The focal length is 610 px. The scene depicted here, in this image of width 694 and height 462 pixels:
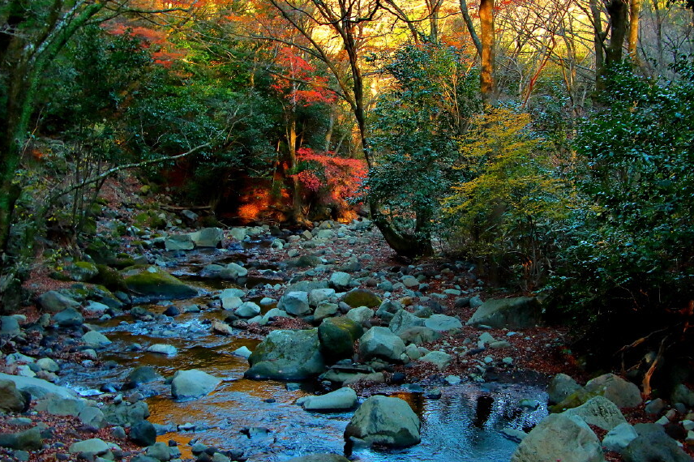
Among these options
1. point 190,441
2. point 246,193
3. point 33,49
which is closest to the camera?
point 190,441

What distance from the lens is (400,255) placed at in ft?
46.1

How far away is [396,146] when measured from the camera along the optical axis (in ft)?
40.2

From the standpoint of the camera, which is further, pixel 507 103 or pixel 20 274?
pixel 507 103

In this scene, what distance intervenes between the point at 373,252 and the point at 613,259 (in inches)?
405

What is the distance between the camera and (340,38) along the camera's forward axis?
20.7m

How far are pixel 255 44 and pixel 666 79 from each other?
1586 cm

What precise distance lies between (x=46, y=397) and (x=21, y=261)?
2.66 m

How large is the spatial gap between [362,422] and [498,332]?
344 cm

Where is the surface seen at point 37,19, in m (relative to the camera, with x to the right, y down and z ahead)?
(-5.35, -3.66, 10.67)

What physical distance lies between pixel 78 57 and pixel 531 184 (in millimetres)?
9022

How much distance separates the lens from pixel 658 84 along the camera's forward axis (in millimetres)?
6503

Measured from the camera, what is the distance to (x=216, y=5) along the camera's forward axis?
2185 cm

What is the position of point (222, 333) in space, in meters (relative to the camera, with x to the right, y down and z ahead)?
(-1.93, 1.59, 9.48)

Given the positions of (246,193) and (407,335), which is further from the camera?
(246,193)

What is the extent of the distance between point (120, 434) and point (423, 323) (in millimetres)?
4844

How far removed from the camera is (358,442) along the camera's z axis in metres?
5.60

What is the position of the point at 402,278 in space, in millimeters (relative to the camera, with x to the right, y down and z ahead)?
(1113, 948, 12087)

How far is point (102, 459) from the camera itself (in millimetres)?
4613

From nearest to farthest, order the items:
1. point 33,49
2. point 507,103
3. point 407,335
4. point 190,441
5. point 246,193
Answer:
1. point 190,441
2. point 33,49
3. point 407,335
4. point 507,103
5. point 246,193

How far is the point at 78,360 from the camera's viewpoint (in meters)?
7.82

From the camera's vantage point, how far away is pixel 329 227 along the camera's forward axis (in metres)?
21.6

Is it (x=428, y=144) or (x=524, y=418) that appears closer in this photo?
(x=524, y=418)
